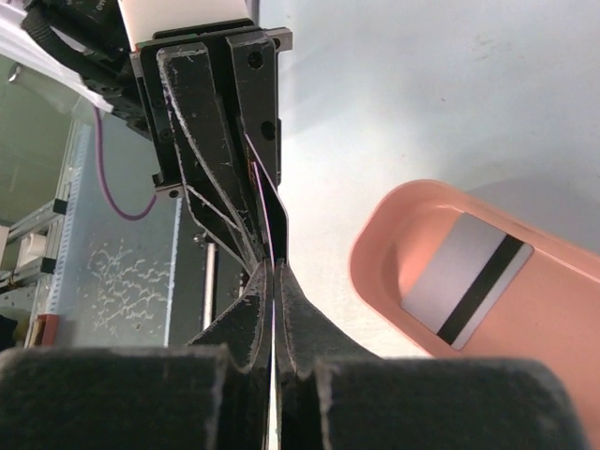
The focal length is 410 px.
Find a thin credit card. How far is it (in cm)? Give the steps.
Position in the image: (477, 262)
Edge pixels: (427, 328), (499, 229)
Size in the image = √((499 - 427)² + (328 - 229)²) = 122 px
Actual size ≈ 8.6 cm
Depth = focal length · actual size / size in the image = 410 · 8.6 / 122 = 28.9 cm
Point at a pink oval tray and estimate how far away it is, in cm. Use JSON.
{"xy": [579, 314], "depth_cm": 23.9}
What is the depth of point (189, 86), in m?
0.183
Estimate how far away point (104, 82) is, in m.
0.288
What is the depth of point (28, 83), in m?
0.714
